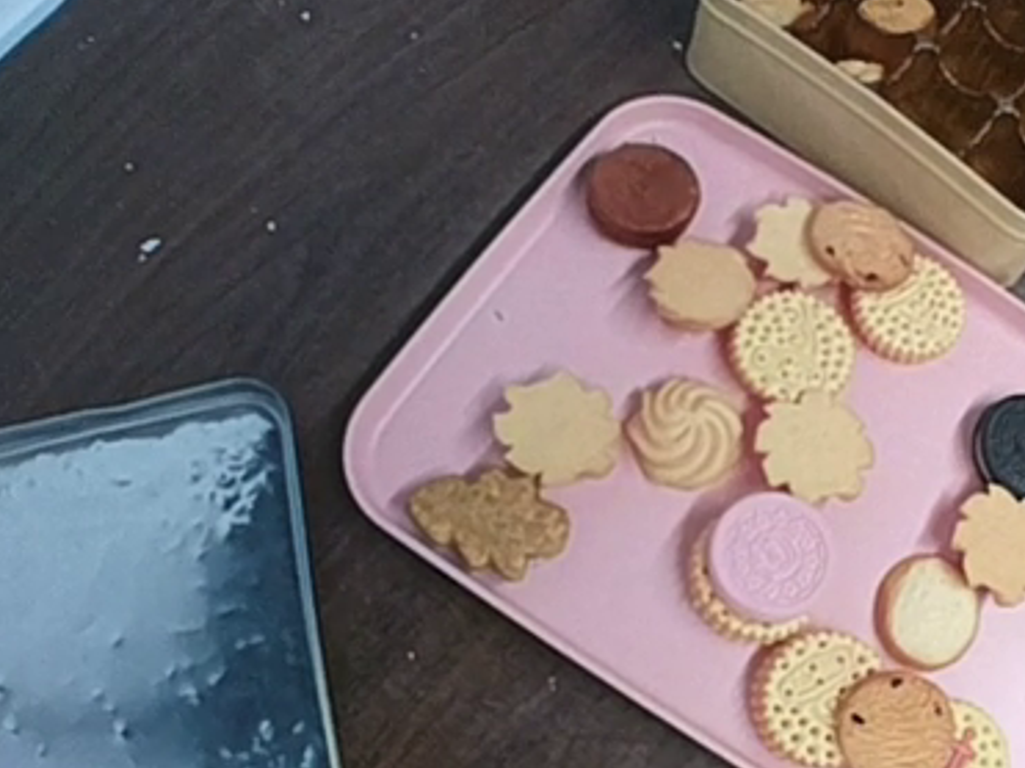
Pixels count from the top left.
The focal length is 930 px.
- If this photo were flipped top to bottom, which half would the silver tray seen at (103, 631) appear in, left or right?
= left
- Would it be a mistake to say the cookies is bigger than the silver tray seen at (103, 631)?
= yes
